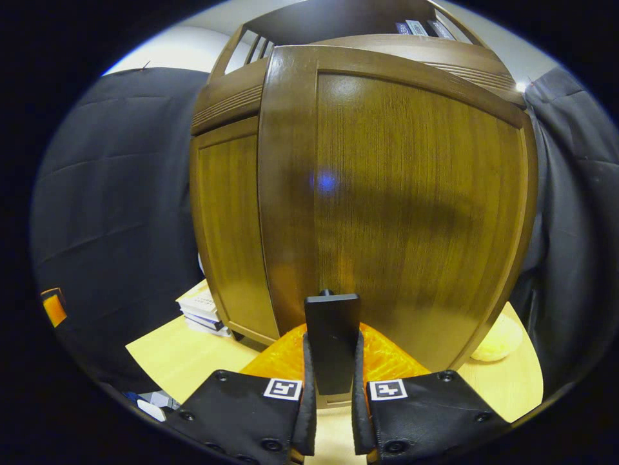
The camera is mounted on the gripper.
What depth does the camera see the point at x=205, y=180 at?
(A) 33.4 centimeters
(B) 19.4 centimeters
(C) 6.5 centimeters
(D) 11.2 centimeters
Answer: (A)
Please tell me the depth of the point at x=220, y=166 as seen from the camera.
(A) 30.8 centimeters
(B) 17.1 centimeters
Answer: (A)
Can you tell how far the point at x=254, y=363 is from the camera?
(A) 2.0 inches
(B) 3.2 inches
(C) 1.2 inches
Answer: (B)
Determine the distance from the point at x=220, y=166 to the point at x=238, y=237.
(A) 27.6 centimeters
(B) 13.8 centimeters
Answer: (B)
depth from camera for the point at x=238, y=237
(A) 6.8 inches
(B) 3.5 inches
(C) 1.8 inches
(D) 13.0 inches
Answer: (D)
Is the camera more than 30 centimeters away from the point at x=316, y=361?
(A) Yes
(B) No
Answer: (B)
